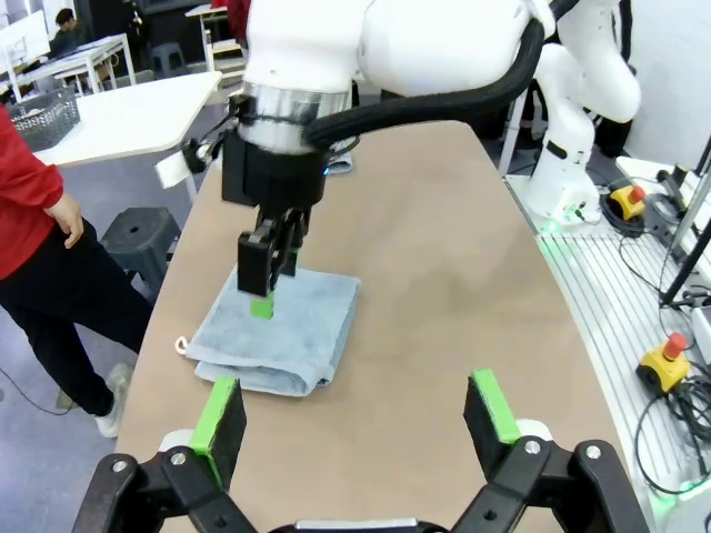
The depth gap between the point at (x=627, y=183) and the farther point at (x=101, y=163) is 5 feet.
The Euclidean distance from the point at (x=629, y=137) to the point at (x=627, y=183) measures 9 feet.
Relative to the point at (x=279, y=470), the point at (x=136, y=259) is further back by 3 feet.
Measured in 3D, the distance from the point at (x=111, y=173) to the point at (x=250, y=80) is 9 feet.
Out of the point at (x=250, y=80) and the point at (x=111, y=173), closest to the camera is the point at (x=250, y=80).
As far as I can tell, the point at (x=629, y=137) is 9 feet from the camera.
